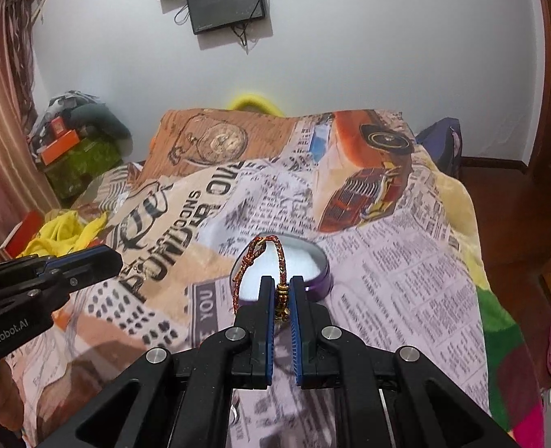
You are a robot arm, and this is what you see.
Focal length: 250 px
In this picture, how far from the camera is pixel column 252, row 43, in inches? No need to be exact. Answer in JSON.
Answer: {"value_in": 43}
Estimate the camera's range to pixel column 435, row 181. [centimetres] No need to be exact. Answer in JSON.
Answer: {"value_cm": 41}
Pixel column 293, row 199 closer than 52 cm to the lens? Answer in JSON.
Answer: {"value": true}
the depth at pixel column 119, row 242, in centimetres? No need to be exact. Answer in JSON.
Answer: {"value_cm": 36}
